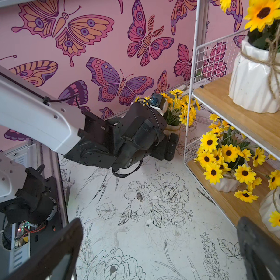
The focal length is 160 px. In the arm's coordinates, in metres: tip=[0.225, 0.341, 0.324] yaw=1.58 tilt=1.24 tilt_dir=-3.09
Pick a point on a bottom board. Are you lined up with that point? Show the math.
Bottom board: at (237, 205)
Where the gripper would land if it went straight down: (176, 279)
Error right in the picture: about 0.157 m
Error up in the picture: about 0.128 m
Picture right, in the arm's axes = (cos(yaw), sin(yaw)) = (cos(1.58), sin(1.58)) = (-0.009, 1.000)
Picture up, in the arm's axes = (-sin(yaw), cos(yaw)) = (-1.000, -0.009)
Move = error right * picture right + error up * picture up = 0.157 * (-0.009, 1.000) + 0.128 * (-1.000, -0.009) = (-0.129, 0.156) m
New position = tip + move = (0.225, 0.341) + (-0.129, 0.156) = (0.096, 0.497) m
Distance to move = sqrt((-0.129)^2 + 0.156^2) = 0.202 m
Lined up (within 0.02 m)? 0.202 >= 0.02, so no
